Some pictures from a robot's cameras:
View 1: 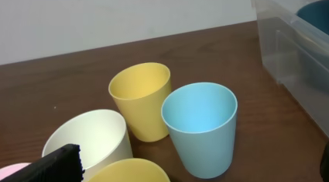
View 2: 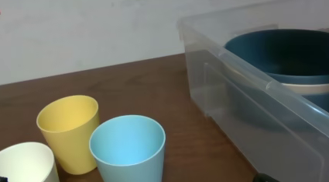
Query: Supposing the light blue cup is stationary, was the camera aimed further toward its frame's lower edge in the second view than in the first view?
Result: No.
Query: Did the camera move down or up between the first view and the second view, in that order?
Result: Up.
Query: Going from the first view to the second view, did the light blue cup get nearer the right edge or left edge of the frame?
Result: Left edge.
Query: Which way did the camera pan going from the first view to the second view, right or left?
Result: Right.
